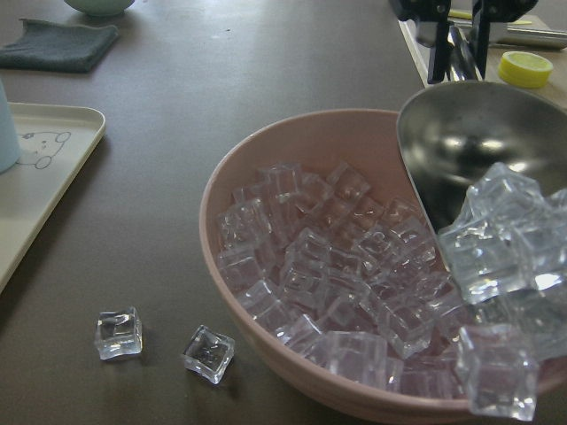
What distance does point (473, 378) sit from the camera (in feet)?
0.440

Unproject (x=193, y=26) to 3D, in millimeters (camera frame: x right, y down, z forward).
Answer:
(-138, -290, 631)

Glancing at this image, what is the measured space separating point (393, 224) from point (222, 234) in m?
0.126

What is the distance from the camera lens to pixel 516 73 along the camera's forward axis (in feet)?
1.615

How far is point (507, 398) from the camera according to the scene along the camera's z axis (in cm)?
13.0

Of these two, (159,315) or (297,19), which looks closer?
(159,315)

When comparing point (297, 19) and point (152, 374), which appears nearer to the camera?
point (152, 374)

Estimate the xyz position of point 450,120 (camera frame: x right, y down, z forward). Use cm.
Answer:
(9.0, -5.1, 22.3)

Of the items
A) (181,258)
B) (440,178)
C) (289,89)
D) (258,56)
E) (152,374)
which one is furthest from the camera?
(258,56)

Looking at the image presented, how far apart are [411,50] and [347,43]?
0.092m

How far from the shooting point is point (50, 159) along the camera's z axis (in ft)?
1.227

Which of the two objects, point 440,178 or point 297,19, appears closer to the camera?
point 440,178

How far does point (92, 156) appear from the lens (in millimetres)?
385

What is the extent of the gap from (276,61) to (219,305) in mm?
387

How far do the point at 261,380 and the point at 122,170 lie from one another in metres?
0.232

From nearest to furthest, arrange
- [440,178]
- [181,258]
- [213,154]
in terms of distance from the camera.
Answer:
[440,178]
[181,258]
[213,154]

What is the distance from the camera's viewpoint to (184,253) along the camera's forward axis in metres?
0.307

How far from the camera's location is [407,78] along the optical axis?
536 millimetres

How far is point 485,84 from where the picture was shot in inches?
8.59

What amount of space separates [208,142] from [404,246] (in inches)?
9.00

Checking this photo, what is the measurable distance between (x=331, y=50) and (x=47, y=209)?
1.427 feet

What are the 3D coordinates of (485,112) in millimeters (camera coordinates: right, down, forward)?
(108, -55, 222)

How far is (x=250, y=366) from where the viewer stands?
246mm
